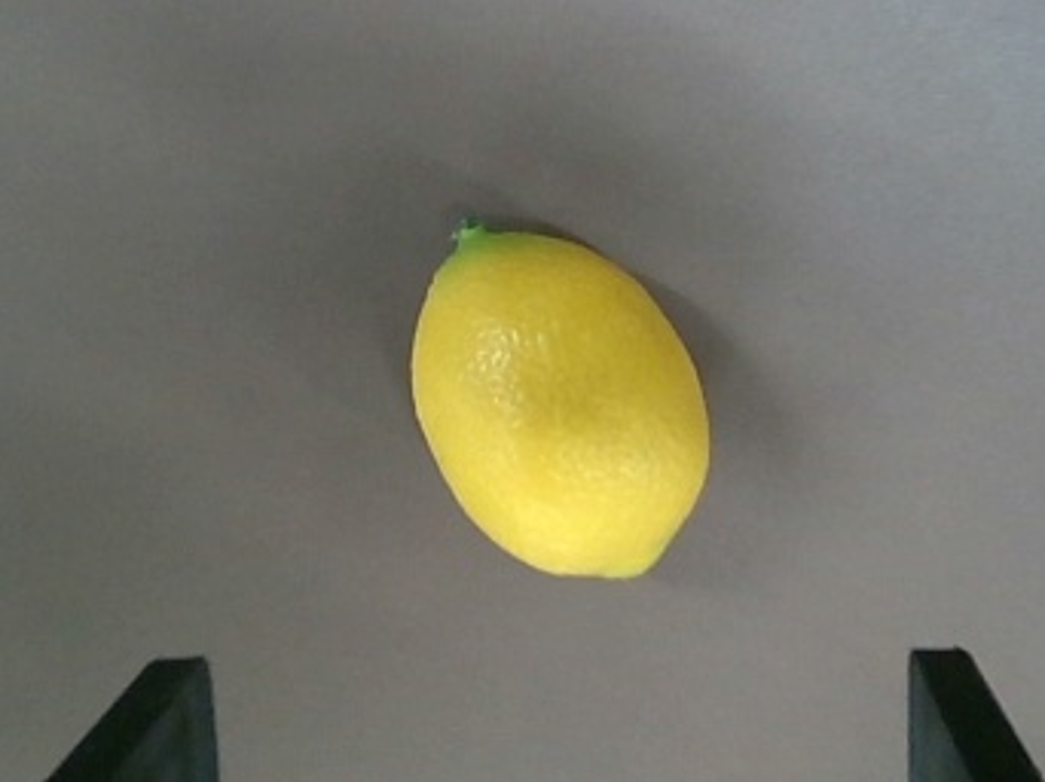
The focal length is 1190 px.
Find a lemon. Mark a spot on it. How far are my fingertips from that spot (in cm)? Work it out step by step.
Where the fingertips would meet: at (565, 670), depth ≈ 16.4 cm
Lemon: at (563, 401), depth ≈ 26.3 cm
Forward = object depth - fingertip depth = 26.3 - 16.4 = 9.9 cm
Right of the fingertips ≈ -0.7 cm
Down from the fingertips ≈ -2.4 cm
Straight-line distance = sqrt(forward^2 + right^2 + down^2) = sqrt(9.9^2 + (-0.7)^2 + (-2.4)^2) = 10.2 cm
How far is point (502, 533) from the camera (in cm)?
27.1
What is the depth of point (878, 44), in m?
0.293
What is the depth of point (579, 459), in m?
0.262
